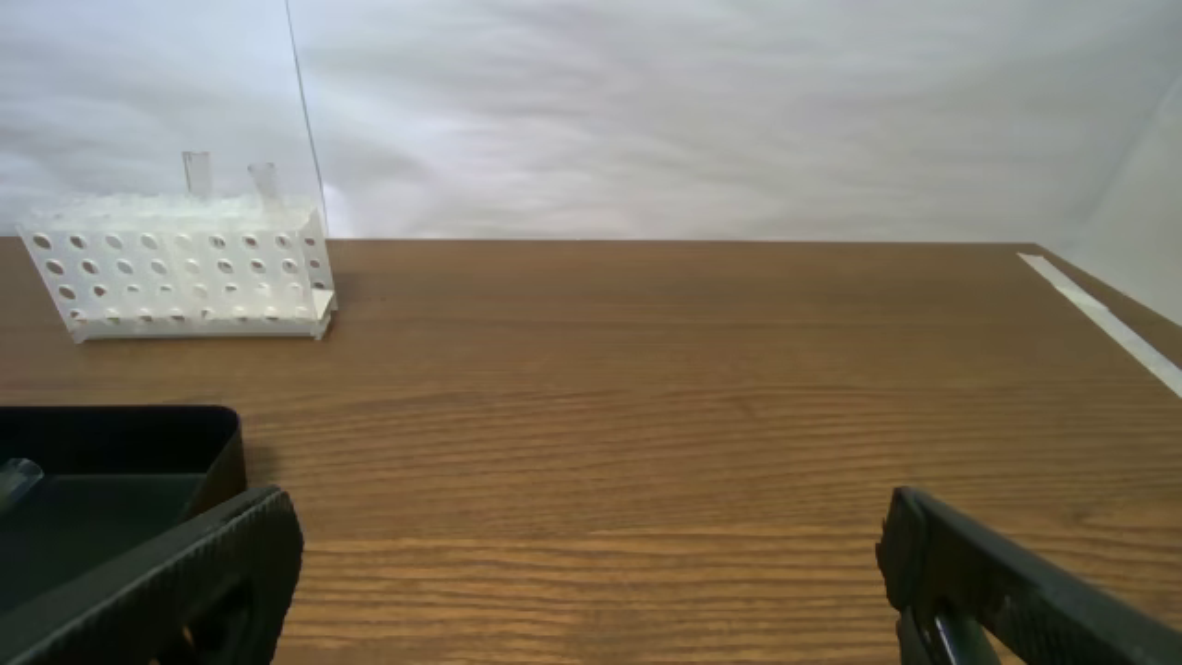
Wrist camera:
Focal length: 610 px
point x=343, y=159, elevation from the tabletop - 8.0 cm
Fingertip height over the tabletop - 17.3 cm
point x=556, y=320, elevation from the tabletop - 0.0 cm
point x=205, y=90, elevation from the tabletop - 14.0 cm
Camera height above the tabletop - 24.9 cm
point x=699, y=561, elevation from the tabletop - 0.0 cm
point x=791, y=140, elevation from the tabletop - 10.7 cm
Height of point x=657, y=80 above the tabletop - 15.8 cm
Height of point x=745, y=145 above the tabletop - 10.1 cm
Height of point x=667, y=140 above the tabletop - 10.4 cm
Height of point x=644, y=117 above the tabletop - 12.5 cm
